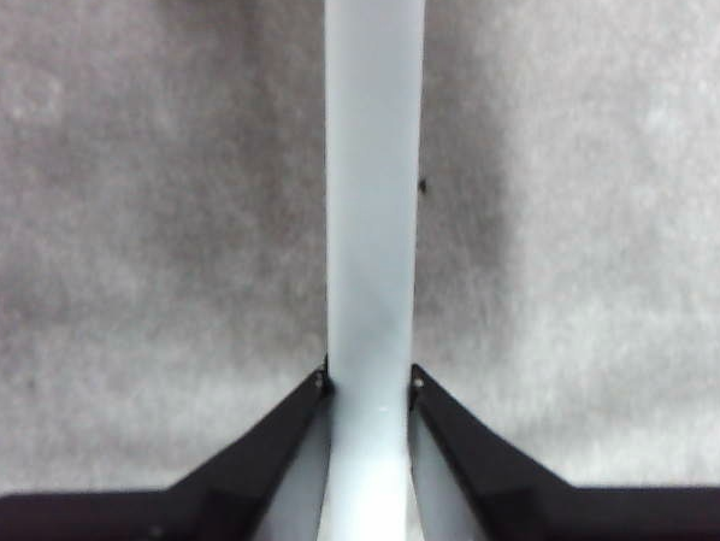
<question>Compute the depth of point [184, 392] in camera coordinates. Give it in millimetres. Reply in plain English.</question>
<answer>In camera coordinates, point [184, 392] has a depth of 150 millimetres.</answer>
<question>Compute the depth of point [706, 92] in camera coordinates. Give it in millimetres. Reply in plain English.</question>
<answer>In camera coordinates, point [706, 92] has a depth of 158 millimetres.</answer>
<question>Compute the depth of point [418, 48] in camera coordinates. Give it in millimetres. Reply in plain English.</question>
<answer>In camera coordinates, point [418, 48] has a depth of 102 millimetres.</answer>
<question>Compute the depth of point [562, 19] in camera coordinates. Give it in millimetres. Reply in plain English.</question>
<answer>In camera coordinates, point [562, 19] has a depth of 153 millimetres.</answer>
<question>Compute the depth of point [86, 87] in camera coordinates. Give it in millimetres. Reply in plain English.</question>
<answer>In camera coordinates, point [86, 87] has a depth of 144 millimetres.</answer>
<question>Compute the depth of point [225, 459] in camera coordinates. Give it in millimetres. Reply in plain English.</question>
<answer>In camera coordinates, point [225, 459] has a depth of 88 millimetres.</answer>
